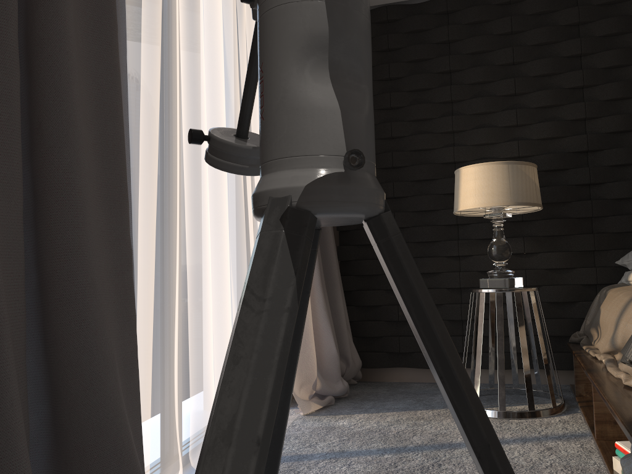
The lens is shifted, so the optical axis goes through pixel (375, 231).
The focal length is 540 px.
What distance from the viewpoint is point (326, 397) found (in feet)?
9.69

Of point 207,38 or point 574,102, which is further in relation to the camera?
point 574,102

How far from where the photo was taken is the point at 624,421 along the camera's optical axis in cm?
152

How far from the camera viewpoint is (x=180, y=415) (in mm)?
1647

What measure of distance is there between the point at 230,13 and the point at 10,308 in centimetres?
161

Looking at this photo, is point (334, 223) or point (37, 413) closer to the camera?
point (334, 223)

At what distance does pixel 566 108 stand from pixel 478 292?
136 centimetres

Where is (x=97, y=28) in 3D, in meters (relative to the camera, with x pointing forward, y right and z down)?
(1.03, -0.53, -0.39)

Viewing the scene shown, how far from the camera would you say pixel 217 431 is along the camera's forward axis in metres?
0.31

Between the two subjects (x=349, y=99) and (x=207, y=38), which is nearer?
(x=349, y=99)

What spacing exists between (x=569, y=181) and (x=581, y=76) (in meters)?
0.64

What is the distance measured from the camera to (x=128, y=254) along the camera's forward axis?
1.02m

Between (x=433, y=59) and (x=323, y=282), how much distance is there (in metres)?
1.62

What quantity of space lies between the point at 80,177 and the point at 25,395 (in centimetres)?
35

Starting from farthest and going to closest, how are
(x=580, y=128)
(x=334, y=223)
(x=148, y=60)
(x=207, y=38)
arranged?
(x=580, y=128), (x=207, y=38), (x=148, y=60), (x=334, y=223)

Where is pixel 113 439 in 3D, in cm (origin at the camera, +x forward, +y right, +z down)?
(86, -41, 33)

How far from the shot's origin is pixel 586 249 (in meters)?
3.21

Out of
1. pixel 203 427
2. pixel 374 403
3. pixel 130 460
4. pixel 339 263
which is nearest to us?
pixel 130 460

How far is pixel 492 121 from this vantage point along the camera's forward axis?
343cm

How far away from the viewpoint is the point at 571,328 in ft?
10.5

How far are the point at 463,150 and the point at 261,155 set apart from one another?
314 cm

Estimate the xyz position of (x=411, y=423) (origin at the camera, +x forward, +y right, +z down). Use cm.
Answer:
(253, 17, 89)

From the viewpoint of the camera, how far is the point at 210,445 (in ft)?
1.01
